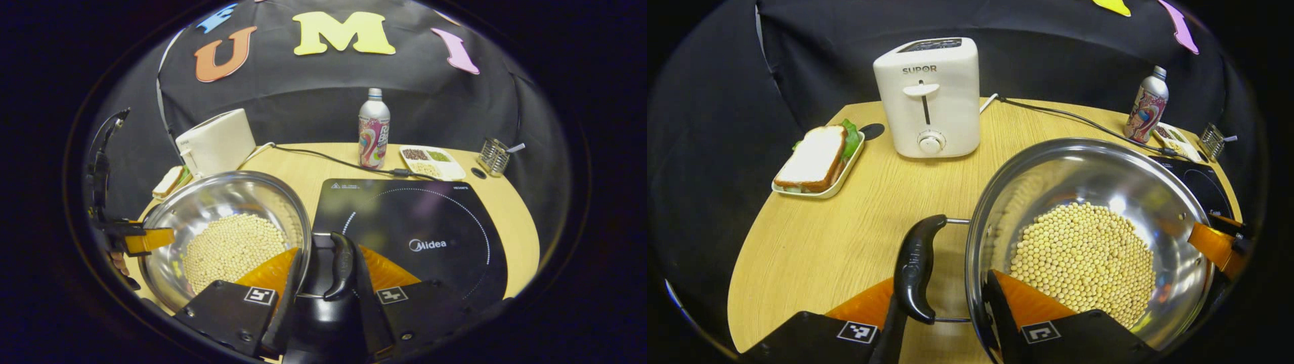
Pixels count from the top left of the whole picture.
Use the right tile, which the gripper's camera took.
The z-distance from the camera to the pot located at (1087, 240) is 187 mm.
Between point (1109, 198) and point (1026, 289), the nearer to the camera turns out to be point (1026, 289).
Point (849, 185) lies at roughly 248 mm from the camera.
